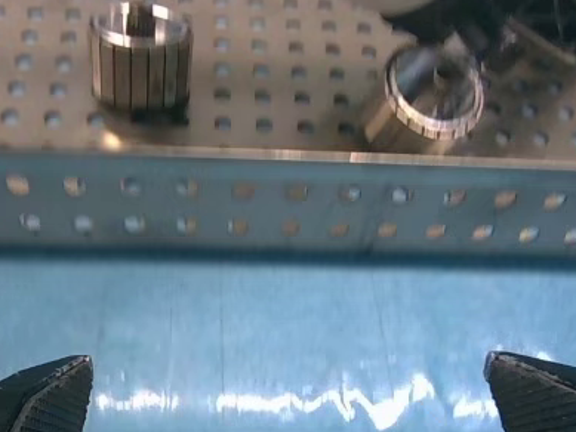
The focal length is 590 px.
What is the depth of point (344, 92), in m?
0.216
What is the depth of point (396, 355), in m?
0.192
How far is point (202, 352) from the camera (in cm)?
18.7
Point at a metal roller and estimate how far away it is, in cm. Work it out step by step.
Position in the image: (139, 42)
Opposite edges: (140, 3), (140, 111)
Apparent size = 111 - 3 = 108 px
Physical size ≈ 3.4 cm
Distance = focal length * physical size / apparent size = 590 * 3.4 / 108 = 18.6 cm
